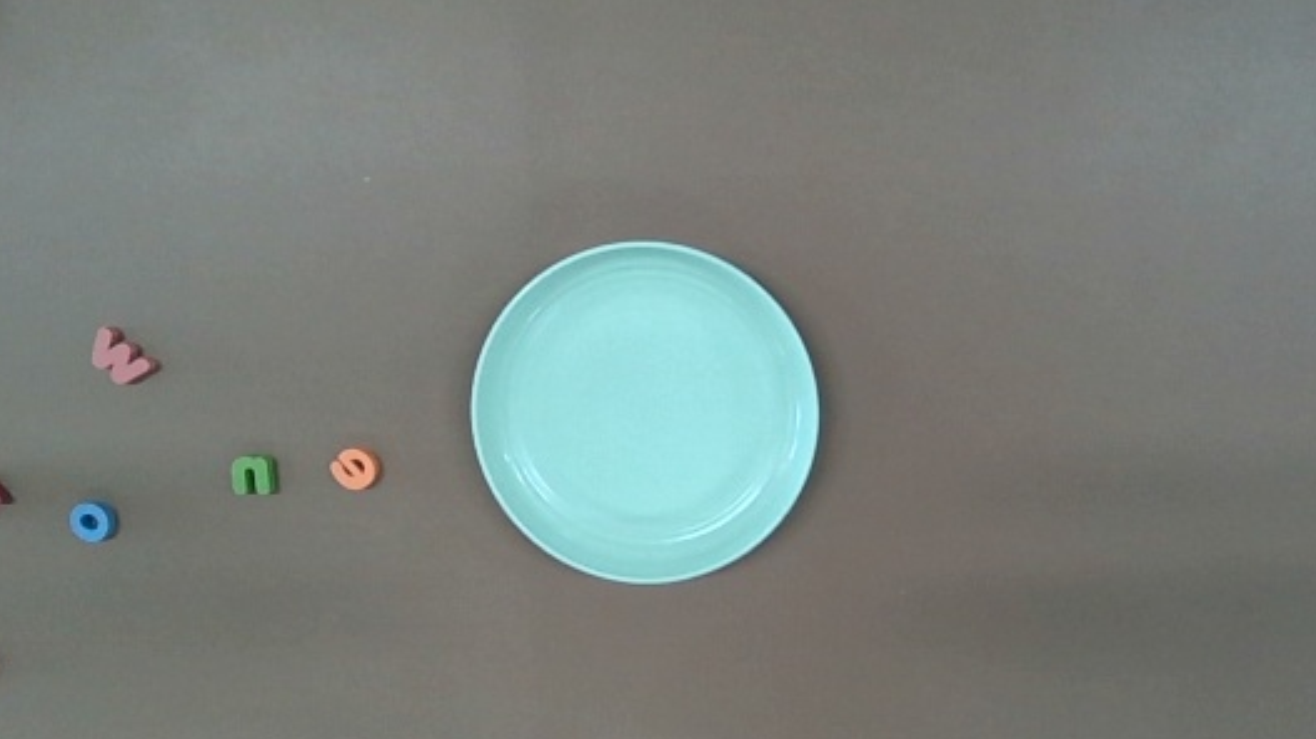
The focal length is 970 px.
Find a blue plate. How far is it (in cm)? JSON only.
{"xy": [645, 403], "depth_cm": 57.0}
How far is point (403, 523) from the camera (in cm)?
59.8
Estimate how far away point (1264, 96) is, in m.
0.525
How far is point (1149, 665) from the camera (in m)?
0.594
